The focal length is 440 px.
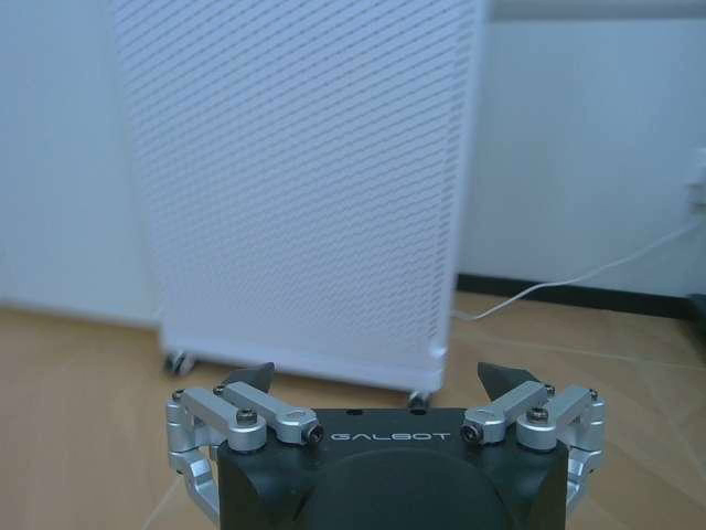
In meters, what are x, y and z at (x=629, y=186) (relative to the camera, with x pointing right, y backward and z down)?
(0.653, -1.026, -0.201)

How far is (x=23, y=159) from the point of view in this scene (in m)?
0.79

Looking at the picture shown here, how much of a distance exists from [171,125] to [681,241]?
115.1 centimetres

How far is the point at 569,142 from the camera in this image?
1.02 metres

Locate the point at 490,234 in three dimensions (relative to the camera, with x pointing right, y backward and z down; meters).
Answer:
(0.358, -1.149, -0.094)

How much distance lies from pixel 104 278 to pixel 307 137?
1.762 feet

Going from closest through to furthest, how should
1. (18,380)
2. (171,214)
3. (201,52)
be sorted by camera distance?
1. (201,52)
2. (171,214)
3. (18,380)

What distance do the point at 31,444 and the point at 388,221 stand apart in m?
0.71

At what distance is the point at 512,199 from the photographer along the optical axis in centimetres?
110.0

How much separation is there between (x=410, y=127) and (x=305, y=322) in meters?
0.36

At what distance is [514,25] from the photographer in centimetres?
95.3

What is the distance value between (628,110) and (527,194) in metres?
0.27

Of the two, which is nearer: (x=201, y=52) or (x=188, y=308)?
(x=201, y=52)

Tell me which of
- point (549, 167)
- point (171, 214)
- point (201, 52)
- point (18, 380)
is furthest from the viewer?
point (549, 167)

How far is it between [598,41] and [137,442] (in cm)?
121.0

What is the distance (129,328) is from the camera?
104.4 cm

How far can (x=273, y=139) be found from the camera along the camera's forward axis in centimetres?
63.3

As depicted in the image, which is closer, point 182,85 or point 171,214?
point 182,85

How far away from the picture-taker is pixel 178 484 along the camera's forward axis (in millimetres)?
640

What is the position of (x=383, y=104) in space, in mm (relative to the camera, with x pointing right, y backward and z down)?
(37, -580, -222)

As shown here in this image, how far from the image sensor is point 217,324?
790 millimetres

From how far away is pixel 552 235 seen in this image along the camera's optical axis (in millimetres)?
1112

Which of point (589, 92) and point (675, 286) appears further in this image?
point (675, 286)
